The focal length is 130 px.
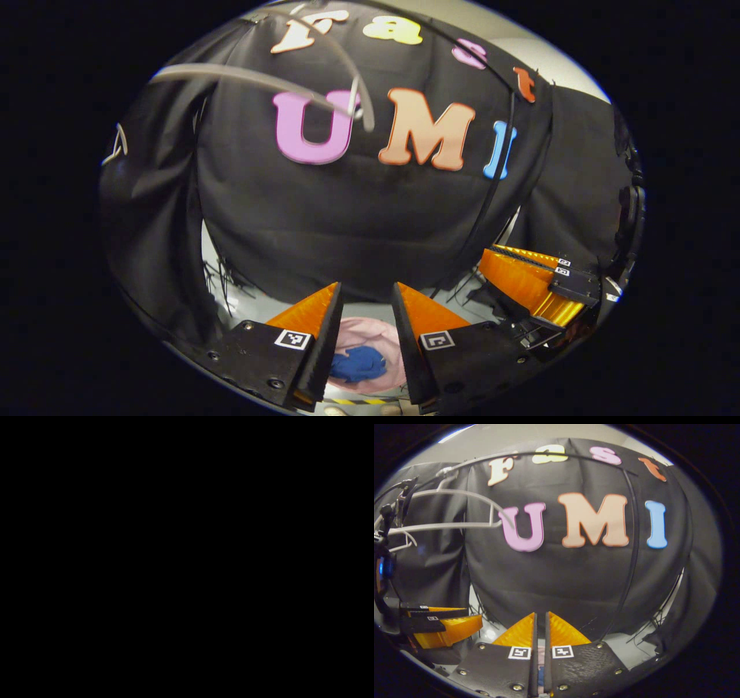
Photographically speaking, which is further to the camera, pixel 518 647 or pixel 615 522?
pixel 615 522

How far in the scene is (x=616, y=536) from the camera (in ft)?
1.786

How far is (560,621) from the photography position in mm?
117

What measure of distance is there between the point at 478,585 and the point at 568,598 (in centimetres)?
67.5

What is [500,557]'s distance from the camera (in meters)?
0.682

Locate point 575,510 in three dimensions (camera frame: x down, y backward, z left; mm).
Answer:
(-273, -528, -92)

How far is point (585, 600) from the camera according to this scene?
2.205 feet

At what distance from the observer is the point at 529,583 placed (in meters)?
0.691

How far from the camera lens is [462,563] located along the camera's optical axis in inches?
26.59

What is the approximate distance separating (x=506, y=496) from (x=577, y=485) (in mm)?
408

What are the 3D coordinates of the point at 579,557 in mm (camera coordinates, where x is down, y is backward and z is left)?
(-21, -608, -113)

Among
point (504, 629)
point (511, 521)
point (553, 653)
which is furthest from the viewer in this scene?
point (504, 629)

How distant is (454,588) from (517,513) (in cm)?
70.9

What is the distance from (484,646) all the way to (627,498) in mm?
736

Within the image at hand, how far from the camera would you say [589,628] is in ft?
2.465

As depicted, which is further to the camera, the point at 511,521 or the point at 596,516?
the point at 511,521

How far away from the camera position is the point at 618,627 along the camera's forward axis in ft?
2.568

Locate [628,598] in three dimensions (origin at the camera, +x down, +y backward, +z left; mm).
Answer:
(255, -629, -457)

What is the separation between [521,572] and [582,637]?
641 mm

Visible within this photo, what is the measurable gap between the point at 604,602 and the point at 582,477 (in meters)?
0.807

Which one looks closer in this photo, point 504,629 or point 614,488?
point 614,488

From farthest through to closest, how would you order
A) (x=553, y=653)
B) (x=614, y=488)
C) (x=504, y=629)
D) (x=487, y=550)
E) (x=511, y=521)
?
1. (x=504, y=629)
2. (x=487, y=550)
3. (x=511, y=521)
4. (x=614, y=488)
5. (x=553, y=653)

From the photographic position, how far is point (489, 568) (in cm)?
71.5
